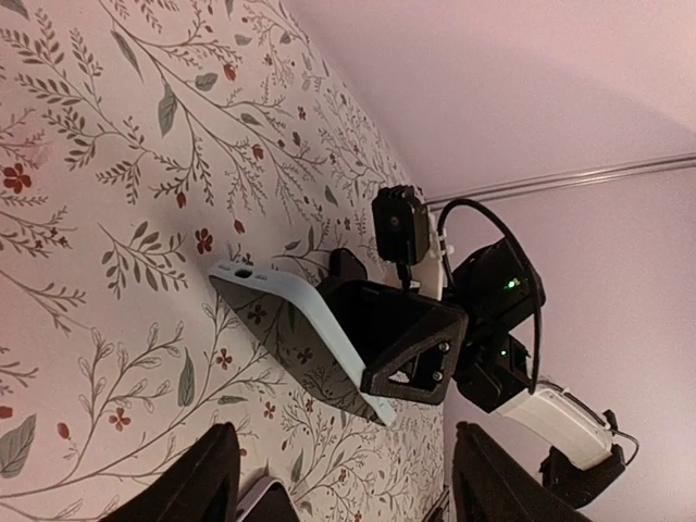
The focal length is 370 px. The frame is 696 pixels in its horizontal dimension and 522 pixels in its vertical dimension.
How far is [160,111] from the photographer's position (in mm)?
206

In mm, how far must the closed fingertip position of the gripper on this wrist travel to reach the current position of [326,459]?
269

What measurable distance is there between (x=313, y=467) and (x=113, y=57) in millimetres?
355

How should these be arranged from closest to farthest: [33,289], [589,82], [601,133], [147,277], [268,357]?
[33,289]
[147,277]
[268,357]
[589,82]
[601,133]

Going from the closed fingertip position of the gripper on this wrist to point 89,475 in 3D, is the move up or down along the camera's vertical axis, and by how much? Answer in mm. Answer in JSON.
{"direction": "down", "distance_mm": 54}

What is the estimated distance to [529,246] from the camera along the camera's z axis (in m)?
0.845

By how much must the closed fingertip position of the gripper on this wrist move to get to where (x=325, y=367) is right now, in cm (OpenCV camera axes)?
(-1.0, 0.7, 9.7)

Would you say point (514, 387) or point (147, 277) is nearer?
point (147, 277)

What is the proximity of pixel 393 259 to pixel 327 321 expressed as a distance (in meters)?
0.117

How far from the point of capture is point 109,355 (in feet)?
0.513

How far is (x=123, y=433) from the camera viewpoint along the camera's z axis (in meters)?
0.152

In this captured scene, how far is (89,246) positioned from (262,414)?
17.1cm

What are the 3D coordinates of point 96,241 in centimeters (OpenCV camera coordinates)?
(-12.6, -0.7, 15.9)

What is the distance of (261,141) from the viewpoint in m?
0.305

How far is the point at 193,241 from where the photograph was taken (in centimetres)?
22.3

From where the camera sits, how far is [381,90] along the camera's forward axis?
22.46 inches

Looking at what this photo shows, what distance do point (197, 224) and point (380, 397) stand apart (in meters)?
0.158

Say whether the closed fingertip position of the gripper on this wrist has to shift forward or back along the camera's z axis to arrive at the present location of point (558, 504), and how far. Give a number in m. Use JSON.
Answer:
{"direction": "back", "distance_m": 0.042}

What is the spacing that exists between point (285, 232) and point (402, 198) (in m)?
0.122

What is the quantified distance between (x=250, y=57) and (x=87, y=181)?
21.2cm

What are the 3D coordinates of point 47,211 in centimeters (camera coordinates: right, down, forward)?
(-14.0, -2.1, 13.5)

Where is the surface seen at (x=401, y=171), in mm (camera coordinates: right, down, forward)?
(117, -173, 737)

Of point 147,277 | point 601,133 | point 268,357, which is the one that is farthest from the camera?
point 601,133

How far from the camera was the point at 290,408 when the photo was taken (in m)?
0.286

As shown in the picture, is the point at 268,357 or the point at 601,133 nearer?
the point at 268,357

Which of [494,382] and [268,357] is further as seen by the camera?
[494,382]

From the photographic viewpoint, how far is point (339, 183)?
0.441 meters
